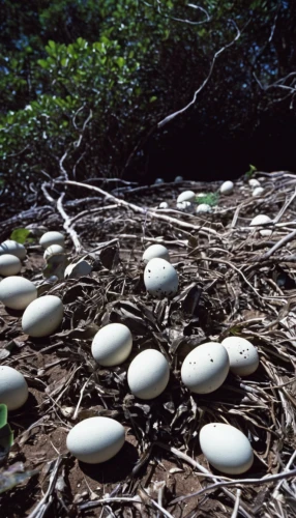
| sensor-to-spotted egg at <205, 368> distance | 59 cm |
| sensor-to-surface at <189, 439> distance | 59 cm |
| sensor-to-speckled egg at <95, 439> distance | 56 cm |
